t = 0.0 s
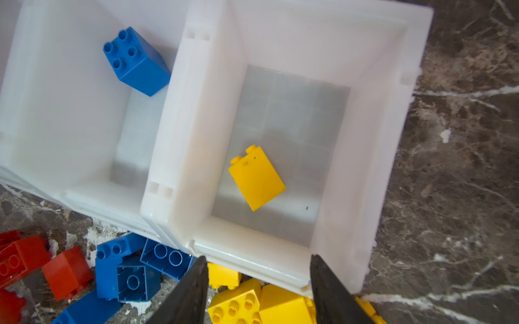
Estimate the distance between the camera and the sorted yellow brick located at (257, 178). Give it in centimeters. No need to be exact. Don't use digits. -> Fifteen centimetres.
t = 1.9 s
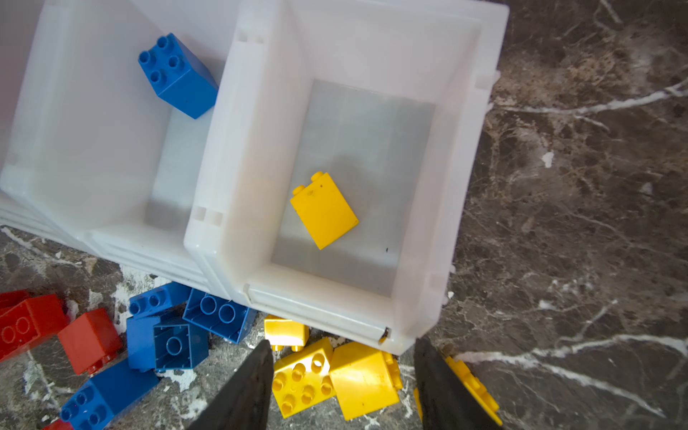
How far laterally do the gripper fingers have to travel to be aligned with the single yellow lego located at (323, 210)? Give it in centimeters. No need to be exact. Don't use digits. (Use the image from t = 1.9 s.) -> Left one centimetre.
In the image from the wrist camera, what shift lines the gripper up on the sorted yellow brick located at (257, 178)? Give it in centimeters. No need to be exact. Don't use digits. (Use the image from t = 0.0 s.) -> Right zero centimetres, up one centimetre.
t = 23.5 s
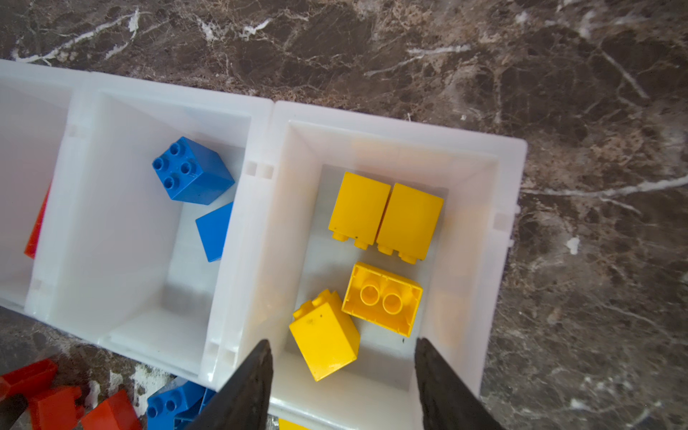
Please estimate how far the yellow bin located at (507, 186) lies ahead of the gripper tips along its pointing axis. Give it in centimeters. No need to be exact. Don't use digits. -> Four centimetres.
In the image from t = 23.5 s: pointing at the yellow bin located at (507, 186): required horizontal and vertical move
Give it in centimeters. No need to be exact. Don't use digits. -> Right seven centimetres, up five centimetres.
